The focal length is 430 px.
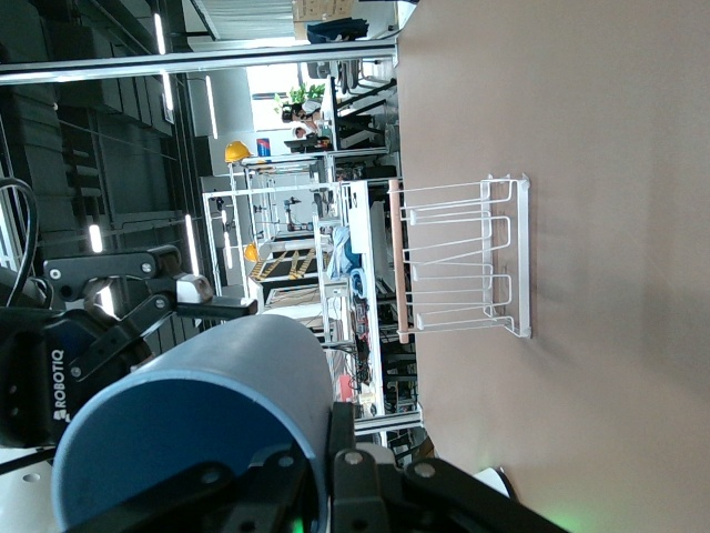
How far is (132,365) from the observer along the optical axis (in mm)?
254

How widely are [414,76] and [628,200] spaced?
2.716ft

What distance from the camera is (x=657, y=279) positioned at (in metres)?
0.381

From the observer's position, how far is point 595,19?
0.423 meters

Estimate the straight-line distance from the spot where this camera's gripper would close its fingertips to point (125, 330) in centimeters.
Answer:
15.6

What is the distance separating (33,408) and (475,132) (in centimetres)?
71.6

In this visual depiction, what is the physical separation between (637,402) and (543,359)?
0.180 meters

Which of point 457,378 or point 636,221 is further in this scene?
point 457,378

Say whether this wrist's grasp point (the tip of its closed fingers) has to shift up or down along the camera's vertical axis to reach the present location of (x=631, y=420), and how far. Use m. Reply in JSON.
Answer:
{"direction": "down", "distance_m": 0.095}

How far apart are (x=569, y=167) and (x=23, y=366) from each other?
1.736 ft

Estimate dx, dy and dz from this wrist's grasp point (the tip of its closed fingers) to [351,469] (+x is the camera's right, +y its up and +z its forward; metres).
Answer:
(0.009, 0.007, -0.051)

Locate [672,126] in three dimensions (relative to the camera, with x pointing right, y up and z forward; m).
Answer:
(0.258, 0.116, 0.348)

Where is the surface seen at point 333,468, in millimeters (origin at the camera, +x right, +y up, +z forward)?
(-7, -55, 117)

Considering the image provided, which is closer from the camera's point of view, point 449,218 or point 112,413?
point 112,413

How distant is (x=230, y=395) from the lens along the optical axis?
7.50 inches

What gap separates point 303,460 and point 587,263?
1.490 ft

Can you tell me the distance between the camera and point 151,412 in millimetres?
156

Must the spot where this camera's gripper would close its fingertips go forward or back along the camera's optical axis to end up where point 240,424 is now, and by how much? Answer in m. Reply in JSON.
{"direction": "forward", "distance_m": 0.027}

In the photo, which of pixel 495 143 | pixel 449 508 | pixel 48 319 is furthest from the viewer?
pixel 495 143

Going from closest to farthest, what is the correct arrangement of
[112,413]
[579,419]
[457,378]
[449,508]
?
1. [449,508]
2. [112,413]
3. [579,419]
4. [457,378]

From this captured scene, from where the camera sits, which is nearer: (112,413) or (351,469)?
(351,469)

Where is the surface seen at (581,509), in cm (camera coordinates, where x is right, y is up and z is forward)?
(28.5, -30.6, 54.0)

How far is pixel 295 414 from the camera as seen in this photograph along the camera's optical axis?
119 mm

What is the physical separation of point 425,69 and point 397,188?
49.5cm

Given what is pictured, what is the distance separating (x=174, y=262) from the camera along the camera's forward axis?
28.5 cm

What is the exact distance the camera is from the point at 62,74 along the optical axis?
4.045 ft

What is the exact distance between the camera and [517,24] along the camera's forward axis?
569 millimetres
